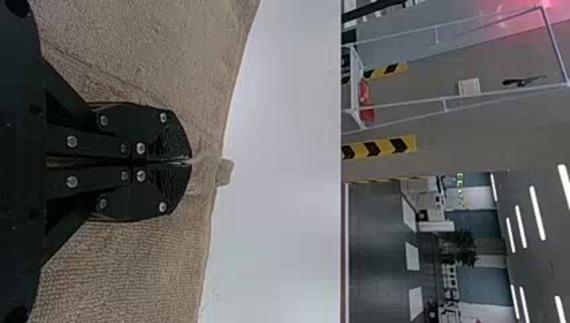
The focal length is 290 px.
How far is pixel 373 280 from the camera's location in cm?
371.2

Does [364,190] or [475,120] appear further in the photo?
[364,190]

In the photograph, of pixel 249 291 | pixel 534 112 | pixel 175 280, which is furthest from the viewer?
pixel 534 112

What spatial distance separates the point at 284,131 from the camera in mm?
384

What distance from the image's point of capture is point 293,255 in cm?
36.8

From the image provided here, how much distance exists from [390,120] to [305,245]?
1905 millimetres

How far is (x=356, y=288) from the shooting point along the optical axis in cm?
317.8

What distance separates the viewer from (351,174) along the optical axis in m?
2.66

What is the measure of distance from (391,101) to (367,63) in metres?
0.41

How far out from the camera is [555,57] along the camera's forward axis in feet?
5.28

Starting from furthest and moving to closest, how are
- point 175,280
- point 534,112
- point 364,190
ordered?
point 364,190, point 534,112, point 175,280

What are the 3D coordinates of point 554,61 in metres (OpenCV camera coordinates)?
(1.588, -0.593, 1.736)

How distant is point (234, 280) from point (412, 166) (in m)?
2.33

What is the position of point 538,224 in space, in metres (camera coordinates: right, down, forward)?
(5.687, 1.458, 6.606)

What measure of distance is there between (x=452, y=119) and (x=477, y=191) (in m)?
11.62

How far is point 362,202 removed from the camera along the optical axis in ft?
12.22

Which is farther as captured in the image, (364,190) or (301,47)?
(364,190)

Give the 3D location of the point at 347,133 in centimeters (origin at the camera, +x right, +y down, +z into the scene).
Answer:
(44.2, -20.0, 222.4)

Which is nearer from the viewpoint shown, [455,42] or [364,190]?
[455,42]

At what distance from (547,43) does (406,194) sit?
5.33 meters

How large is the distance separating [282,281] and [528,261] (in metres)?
10.41

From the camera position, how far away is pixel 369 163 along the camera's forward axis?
2.36 metres

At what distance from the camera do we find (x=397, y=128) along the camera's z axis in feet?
6.80
